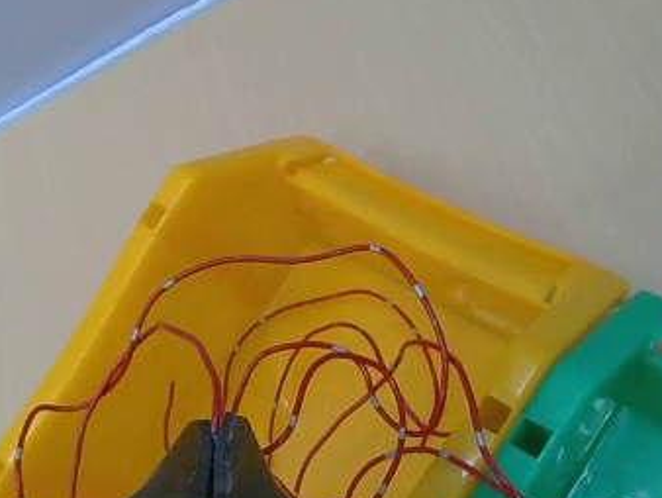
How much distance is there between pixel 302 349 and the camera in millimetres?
275

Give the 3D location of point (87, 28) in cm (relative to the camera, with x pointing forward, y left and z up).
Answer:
(35.6, 11.2, 10.0)

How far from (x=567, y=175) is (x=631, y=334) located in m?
0.090

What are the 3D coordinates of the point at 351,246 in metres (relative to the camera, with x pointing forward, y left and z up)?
(0.267, -0.006, 0.000)

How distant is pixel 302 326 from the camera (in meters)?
0.279

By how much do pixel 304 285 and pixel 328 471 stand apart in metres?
0.068

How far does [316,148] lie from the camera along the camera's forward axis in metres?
0.265

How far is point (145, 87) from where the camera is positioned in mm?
351

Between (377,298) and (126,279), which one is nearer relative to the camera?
(126,279)

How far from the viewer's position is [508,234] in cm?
23.9

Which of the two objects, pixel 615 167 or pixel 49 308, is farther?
pixel 49 308

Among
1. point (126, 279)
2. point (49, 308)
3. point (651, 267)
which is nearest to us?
point (126, 279)

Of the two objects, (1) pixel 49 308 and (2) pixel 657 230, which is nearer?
(2) pixel 657 230

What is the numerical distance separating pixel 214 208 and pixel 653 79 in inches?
6.14

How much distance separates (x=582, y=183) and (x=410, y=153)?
0.202 ft

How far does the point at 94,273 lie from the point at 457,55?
0.553 feet

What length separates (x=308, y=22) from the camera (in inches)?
13.22

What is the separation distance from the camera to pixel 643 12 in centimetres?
29.2

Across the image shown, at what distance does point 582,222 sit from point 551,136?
0.113 ft

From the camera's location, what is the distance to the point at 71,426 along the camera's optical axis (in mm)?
225

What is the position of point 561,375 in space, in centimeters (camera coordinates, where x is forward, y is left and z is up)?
(17.6, -5.1, -2.8)

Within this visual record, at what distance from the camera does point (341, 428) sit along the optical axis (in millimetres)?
261

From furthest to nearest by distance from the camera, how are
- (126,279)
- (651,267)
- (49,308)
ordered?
(49,308), (651,267), (126,279)
